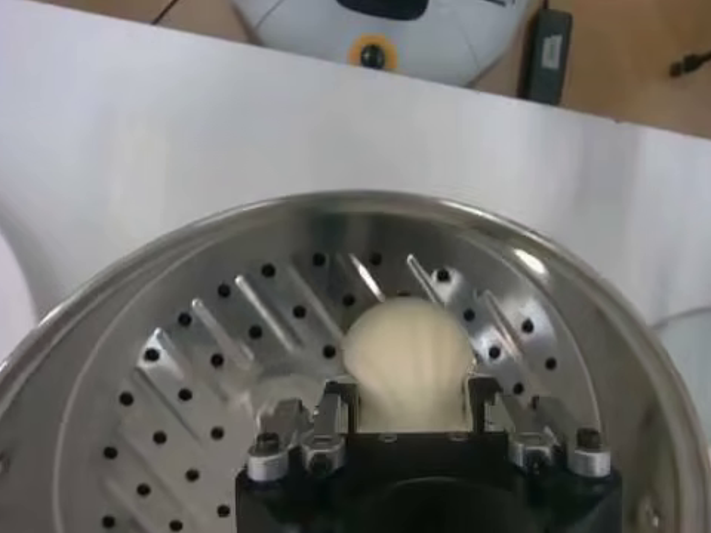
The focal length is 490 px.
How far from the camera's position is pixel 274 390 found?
0.247m

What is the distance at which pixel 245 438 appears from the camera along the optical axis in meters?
0.249

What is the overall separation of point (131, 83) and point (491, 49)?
27.82 inches

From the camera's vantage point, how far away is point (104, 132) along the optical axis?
1.204ft

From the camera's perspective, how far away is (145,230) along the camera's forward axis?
374 millimetres

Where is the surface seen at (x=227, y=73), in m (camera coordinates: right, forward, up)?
(-0.095, 0.373, 0.144)

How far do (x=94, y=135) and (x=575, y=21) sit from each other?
1143 millimetres

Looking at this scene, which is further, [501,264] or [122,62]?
[122,62]

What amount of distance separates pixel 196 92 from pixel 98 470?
0.859ft

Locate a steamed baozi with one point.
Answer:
(408,361)

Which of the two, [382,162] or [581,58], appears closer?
[382,162]

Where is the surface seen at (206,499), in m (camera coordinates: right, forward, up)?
(-0.075, 0.250, -0.119)

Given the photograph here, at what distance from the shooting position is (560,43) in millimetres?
1073

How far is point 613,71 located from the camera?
1143 mm

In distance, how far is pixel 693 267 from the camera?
16.57 inches

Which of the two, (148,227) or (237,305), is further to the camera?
(148,227)

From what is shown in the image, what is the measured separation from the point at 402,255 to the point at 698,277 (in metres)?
0.340

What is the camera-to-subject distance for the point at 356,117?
1.264 feet
